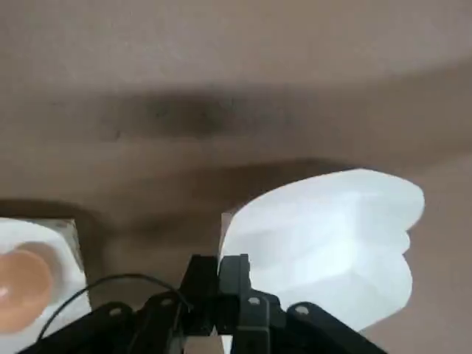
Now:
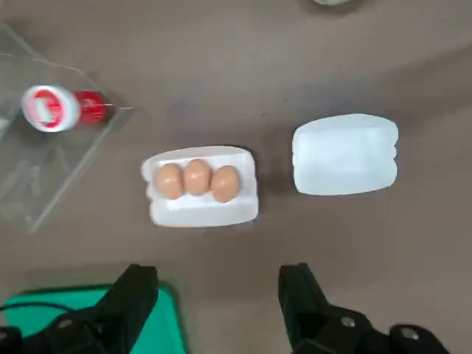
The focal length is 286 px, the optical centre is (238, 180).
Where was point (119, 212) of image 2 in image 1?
out of view
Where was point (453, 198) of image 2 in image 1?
[421, 285]
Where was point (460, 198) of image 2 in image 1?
[429, 286]
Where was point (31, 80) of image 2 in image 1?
out of view
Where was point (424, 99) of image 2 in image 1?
[408, 138]
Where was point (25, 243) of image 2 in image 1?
out of view
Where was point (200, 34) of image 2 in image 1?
out of view
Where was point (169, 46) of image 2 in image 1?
out of view
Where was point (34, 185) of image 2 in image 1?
out of view
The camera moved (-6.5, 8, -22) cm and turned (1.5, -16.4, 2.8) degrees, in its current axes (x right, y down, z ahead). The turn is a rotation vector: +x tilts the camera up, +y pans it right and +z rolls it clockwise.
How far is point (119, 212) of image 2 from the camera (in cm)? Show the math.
Match in image 1: out of view, so can't triangulate
Depth by eye ≈ 49.3 cm
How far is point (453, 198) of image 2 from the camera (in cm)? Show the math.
Match in image 1: (421, 285)
Lens distortion: small
Corrected for the turn = (421, 285) rotated by (-1.5, 16.4, -2.8) degrees = (578, 311)
Disparity in x = 578 - 453 = 125 px
Pixels from centre = 578 - 238 = 340 px
Depth = (focal length * move right - pixels from centre * move ahead) / disparity = (286 * (-6.5) - 340 * (-22)) / 125 = (-1859 - (-7480)) / 125 = 5621 / 125 = 45.0 cm
